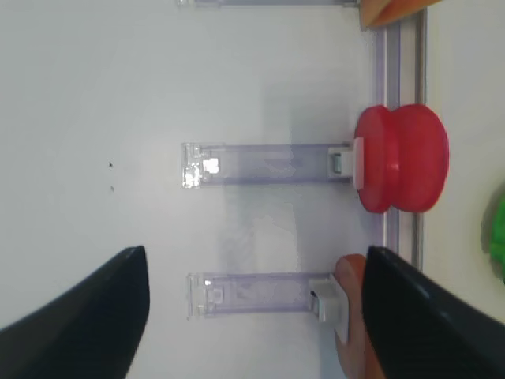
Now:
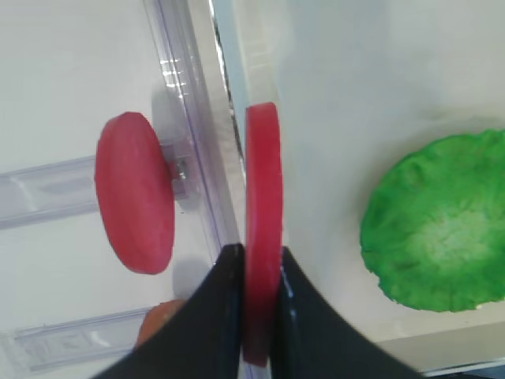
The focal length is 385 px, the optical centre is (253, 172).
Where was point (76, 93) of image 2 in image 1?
[310, 103]
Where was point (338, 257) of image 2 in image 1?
[460, 252]
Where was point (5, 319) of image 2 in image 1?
[200, 263]
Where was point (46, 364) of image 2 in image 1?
[216, 311]
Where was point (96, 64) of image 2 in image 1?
[329, 87]
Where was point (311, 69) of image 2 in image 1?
[462, 113]
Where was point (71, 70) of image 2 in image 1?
[312, 88]
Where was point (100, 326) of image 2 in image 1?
[271, 281]
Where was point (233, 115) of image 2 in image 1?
hidden
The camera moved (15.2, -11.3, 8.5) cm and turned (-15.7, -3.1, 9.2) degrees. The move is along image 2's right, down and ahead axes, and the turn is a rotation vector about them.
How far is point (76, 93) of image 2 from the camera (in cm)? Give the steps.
Same point in image 1: (310, 103)
Lens distortion: small
Corrected for the turn = (310, 103) rotated by (15.7, 3.1, -9.2) degrees = (316, -27)
Shift in x = 316 - 76 = 240 px
Pixels from centre = 316 - 253 = 63 px
Depth = (focal length * move right - pixels from centre * move ahead) / shift = (385 * 15.2 - 63 * 8.5) / 240 = (5852 - 535.5) / 240 = 5316.5 / 240 = 22.2 cm
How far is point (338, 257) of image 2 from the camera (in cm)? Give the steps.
Same point in image 1: (460, 252)
Lens distortion: small
Corrected for the turn = (460, 252) rotated by (15.7, 3.1, -9.2) degrees = (488, 110)
Shift in x = 488 - 338 = 150 px
Pixels from centre = 488 - 253 = 235 px
Depth = (focal length * move right - pixels from centre * move ahead) / shift = (385 * 15.2 - 235 * 8.5) / 150 = (5852 - 1997.5) / 150 = 3854.5 / 150 = 25.7 cm
